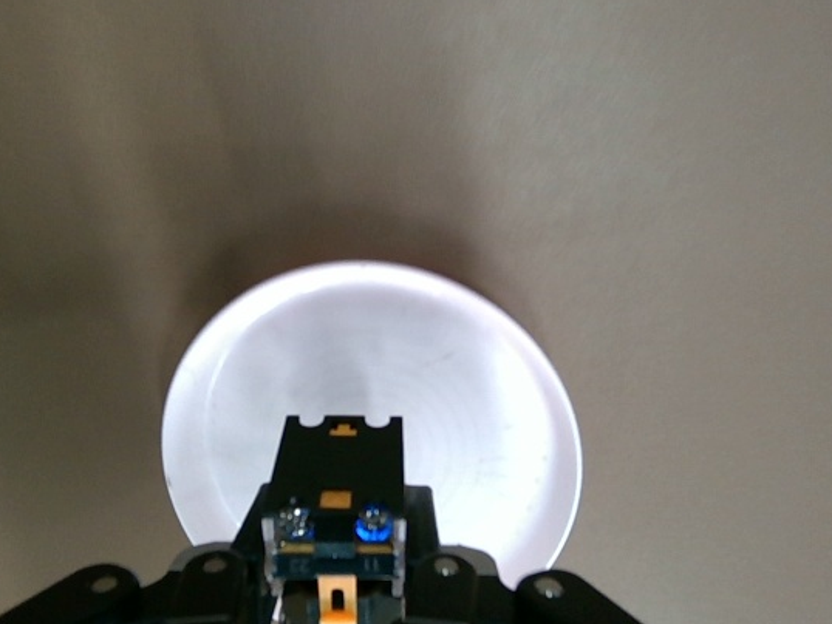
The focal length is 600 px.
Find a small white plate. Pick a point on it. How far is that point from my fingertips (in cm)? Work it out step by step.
Where the fingertips would meet: pixel (349, 523), depth ~ 16.4 cm
Small white plate: pixel (373, 340), depth ~ 26.2 cm
Forward = object depth - fingertip depth = 26.2 - 16.4 = 9.8 cm
Right of the fingertips ~ 0.4 cm
Down from the fingertips ~ -4.5 cm
Straight-line distance = sqrt(forward**2 + right**2 + down**2) = sqrt(9.8**2 + 0.4**2 + (-4.5)**2) = 10.8 cm
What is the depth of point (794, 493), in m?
0.265
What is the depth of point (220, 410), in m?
0.278
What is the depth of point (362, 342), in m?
0.263
